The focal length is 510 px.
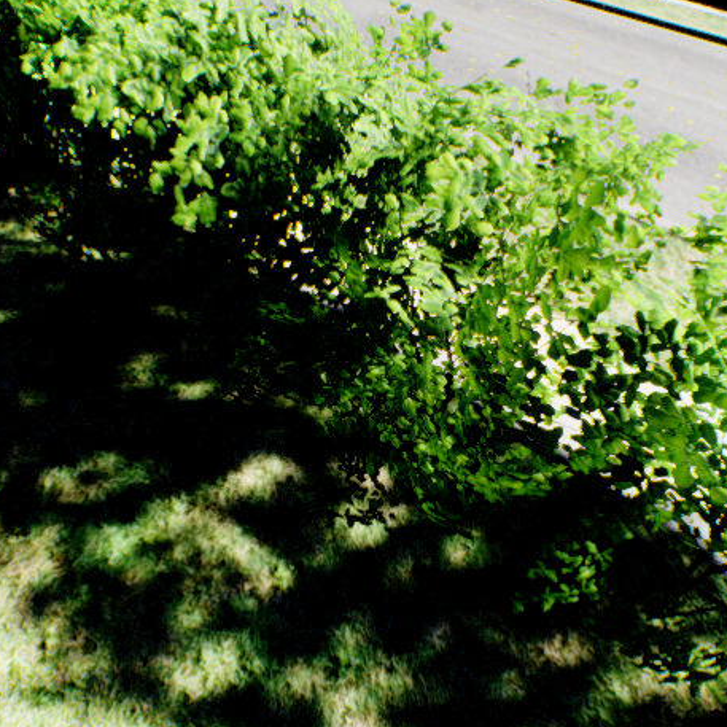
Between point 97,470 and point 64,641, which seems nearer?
point 64,641

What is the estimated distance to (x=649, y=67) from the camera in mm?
8867

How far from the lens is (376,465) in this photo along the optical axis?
2.20m

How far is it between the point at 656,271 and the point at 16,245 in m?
5.01

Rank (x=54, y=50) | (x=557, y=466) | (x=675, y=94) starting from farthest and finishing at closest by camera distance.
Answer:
(x=675, y=94)
(x=54, y=50)
(x=557, y=466)

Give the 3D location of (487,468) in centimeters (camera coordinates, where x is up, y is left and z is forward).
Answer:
(-34, -39, 156)

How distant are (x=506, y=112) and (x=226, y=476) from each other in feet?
6.94

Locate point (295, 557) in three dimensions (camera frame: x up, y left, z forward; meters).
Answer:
(-0.94, 0.32, 2.39)

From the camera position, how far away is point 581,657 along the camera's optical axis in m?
2.14

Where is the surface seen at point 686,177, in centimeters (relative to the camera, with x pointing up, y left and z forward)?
(212, -374, 586)

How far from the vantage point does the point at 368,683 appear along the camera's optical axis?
2.03m

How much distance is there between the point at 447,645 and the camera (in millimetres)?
2148

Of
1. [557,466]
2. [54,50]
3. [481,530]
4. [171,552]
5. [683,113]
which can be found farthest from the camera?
[683,113]

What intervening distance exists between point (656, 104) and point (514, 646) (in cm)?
823

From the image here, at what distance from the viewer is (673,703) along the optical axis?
6.64ft

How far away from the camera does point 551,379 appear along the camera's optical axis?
2819 mm

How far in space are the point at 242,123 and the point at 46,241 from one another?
2644 mm

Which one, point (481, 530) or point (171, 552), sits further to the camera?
point (481, 530)

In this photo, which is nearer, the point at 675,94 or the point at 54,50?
the point at 54,50

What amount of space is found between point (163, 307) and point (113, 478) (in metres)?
1.36

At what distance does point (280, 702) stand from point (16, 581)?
4.21ft

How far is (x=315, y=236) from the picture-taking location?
2123 millimetres

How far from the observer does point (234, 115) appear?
1780 millimetres
